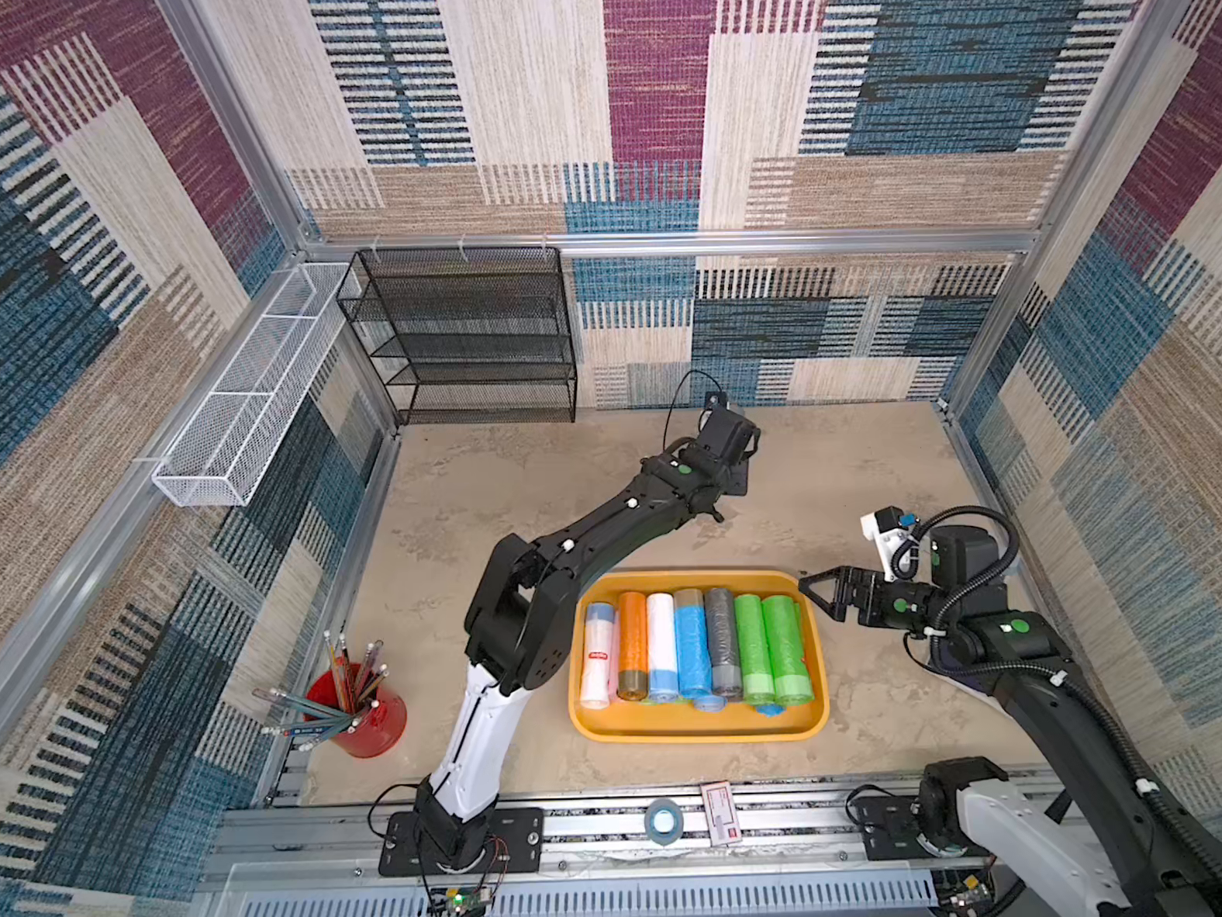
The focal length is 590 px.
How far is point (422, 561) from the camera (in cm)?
101.5
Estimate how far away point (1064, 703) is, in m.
0.505
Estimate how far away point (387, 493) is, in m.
1.124
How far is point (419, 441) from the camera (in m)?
1.190
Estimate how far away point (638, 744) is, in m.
0.821
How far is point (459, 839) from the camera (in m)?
0.637
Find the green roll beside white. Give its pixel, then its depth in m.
(757, 672), 0.811 m
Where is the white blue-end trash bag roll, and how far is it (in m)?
(661, 617), 0.861 m
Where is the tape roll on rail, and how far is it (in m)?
(664, 838), 0.745 m
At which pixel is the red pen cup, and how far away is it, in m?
(347, 702), 0.790 m
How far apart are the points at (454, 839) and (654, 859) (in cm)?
26.0
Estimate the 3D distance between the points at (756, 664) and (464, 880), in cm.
45.4
